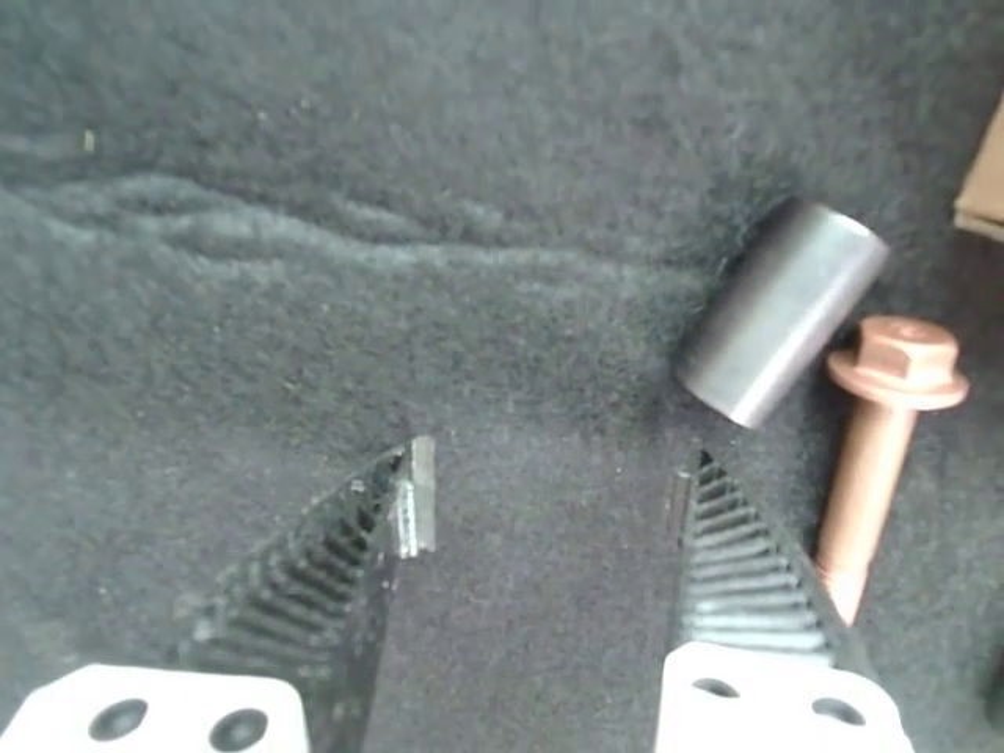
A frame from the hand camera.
(1) how long is the dark sleeve actually, not in the image
I need it in cm. Format: JSON
Solution: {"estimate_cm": 3.8}
(2) Width of the dark sleeve please. I need it in cm. Format: JSON
Solution: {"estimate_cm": 2.0}
(3) What's the camera's distance to the copper bolt in cm? Format: JSON
Solution: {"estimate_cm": 13.1}
(4) The black mat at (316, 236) is how far from the camera in cm? Format: JSON
Solution: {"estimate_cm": 12.7}
